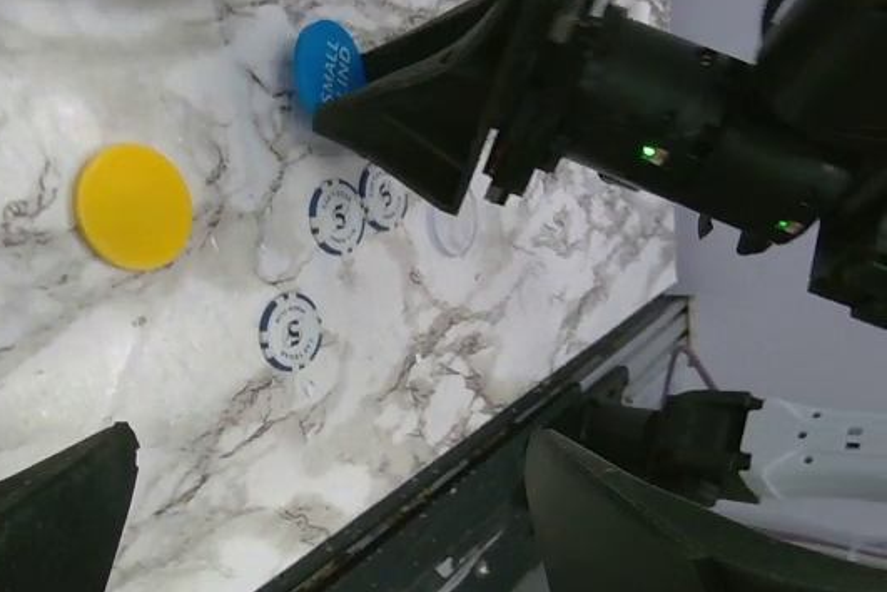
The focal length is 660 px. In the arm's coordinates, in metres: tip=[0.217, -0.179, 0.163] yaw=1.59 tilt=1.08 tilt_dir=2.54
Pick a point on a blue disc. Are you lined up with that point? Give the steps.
Blue disc: pixel (328, 66)
Going straight down, the gripper lands at: (53, 392)
Gap right in the image ≈ 0.119 m
Gap up in the image ≈ 0.146 m
Image right, in the arm's axes = (cos(yaw), sin(yaw)) = (cos(1.59), sin(1.59)) = (-0.019, 1.000)
Image up, in the arm's axes = (-sin(yaw), cos(yaw)) = (-1.000, -0.019)
Move = gap right × image right + gap up × image up = 0.119 × (-0.019, 1.000) + 0.146 × (-1.000, -0.019) = (-0.148, 0.116) m
Target = tip + move = (0.217, -0.179) + (-0.148, 0.116) = (0.069, -0.063) m
Length of the move = √((-0.148)² + 0.116²) = 0.188 m
Lined up (within 0.02 m)? 0.188 ≥ 0.02, so no
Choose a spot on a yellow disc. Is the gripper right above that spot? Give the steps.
Yellow disc: pixel (131, 199)
Going straight down, the gripper lands at: (53, 392)
Gap right in the image ≈ 0.030 m
Gap up in the image ≈ 0.075 m
Image right, in the arm's axes = (cos(yaw), sin(yaw)) = (cos(1.59), sin(1.59)) = (-0.019, 1.000)
Image up, in the arm's axes = (-sin(yaw), cos(yaw)) = (-1.000, -0.019)
Move = gap right × image right + gap up × image up = 0.030 × (-0.019, 1.000) + 0.075 × (-1.000, -0.019) = (-0.076, 0.029) m
Target = tip + move = (0.217, -0.179) + (-0.076, 0.029) = (0.141, -0.150) m
Length of the move = √((-0.076)² + 0.029²) = 0.081 m
Lined up (within 0.02 m)? 0.081 ≥ 0.02, so no
